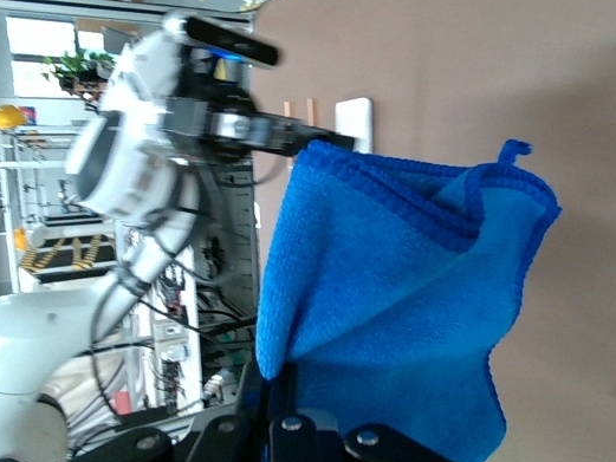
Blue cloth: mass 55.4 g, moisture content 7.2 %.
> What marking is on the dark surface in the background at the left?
Yellow diagonal stripes
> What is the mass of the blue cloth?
55.4 g
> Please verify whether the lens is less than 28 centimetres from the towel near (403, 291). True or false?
True
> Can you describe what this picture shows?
A white robot arm with a black gripper holds a blue cloth above a brown surface, with a cluttered workspace full of cables and shelves in the background.
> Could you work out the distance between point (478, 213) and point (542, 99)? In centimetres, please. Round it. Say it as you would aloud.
Forty-eight centimetres
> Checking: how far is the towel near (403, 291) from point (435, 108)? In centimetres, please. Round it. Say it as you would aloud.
Sixty-one centimetres
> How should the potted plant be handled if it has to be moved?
Hold the pot, keep it upright
